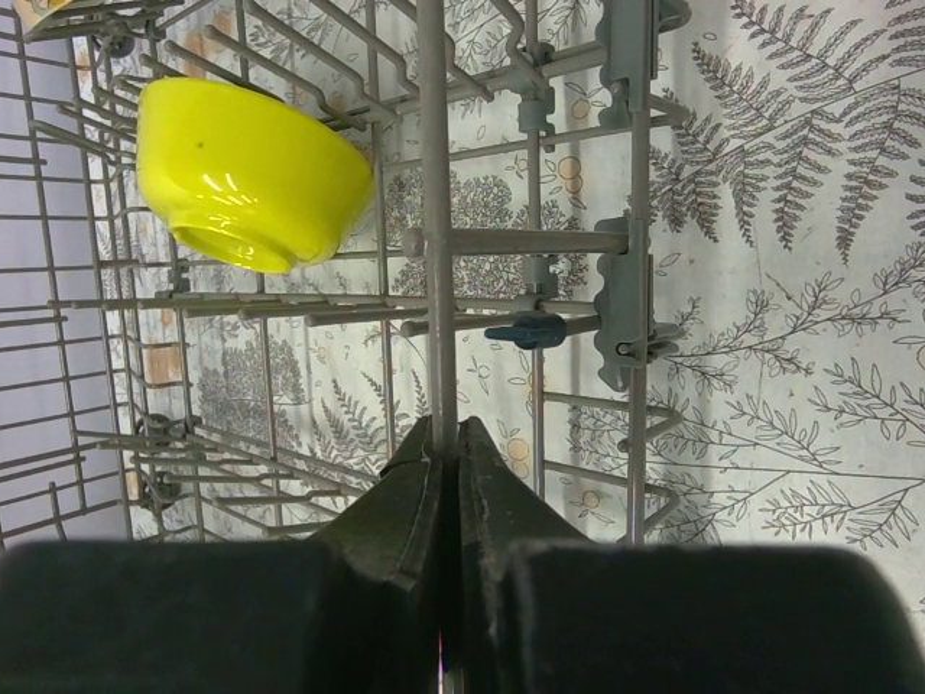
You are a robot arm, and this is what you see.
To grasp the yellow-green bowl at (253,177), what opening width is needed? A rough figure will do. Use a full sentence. A grasp on the yellow-green bowl at (253,177) requires a jaw opening of about 10 centimetres.
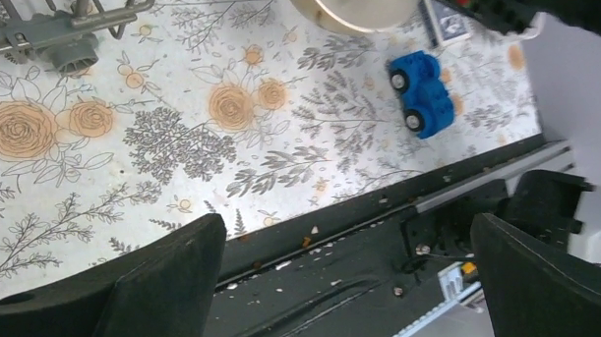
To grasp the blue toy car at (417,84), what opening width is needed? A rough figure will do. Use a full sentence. A grasp on the blue toy car at (417,84) requires a jaw opening of about 5 centimetres.
